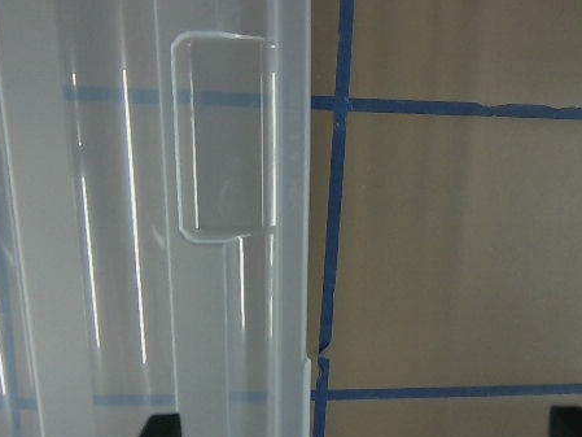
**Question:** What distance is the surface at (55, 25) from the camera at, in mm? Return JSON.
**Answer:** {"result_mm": 403}

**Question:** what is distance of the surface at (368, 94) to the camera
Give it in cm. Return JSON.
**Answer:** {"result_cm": 43}

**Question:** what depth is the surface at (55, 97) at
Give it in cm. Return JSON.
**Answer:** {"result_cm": 42}

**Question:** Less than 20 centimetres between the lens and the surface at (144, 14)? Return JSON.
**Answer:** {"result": false}

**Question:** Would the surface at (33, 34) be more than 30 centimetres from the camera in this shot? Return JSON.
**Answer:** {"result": true}

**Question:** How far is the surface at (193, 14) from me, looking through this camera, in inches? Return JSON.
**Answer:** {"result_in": 16}

